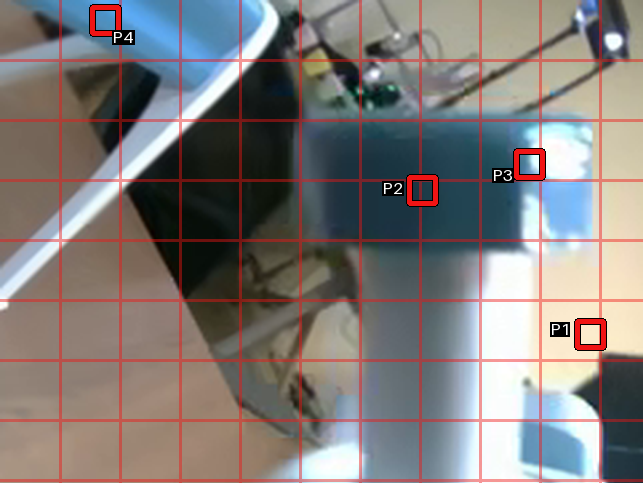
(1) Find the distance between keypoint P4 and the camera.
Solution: roughly 45.7 cm
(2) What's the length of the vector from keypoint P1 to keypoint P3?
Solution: roughly 417.4 cm
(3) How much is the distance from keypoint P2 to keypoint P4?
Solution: roughly 42.8 cm
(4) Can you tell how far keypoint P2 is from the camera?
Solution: roughly 5.8 cm
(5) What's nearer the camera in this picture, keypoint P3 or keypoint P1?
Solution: keypoint P3
